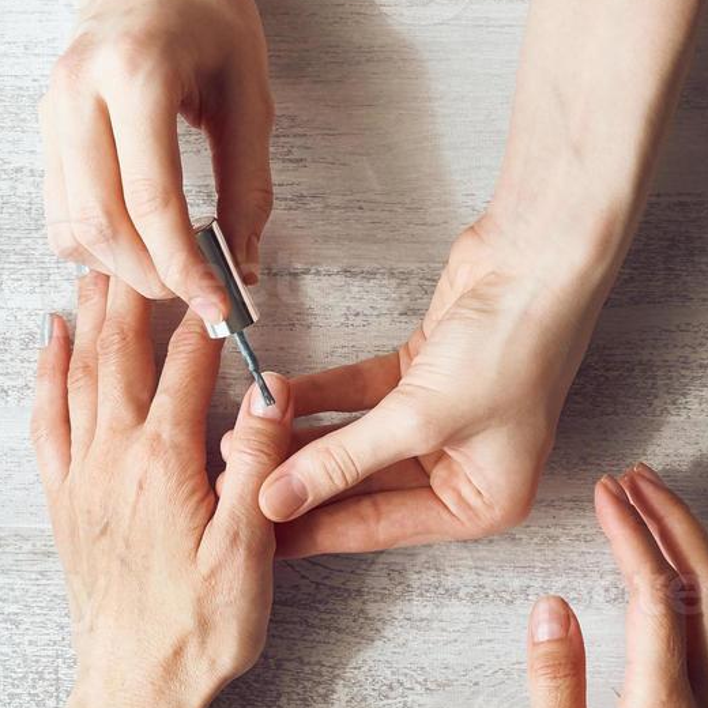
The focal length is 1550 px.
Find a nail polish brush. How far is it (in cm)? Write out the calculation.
Pixel: (233, 298)
Endpoints: (204, 218), (268, 405)
Apparent size = √((268 - 204)² + (405 - 218)²) = 198 px
Real size ≈ 6.0 cm
Distance = focal length · real size / apparent size = 1550 · 6.0 / 198 = 47.0 cm
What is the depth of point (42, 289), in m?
0.523
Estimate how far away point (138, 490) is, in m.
0.500
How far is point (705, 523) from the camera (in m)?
0.517
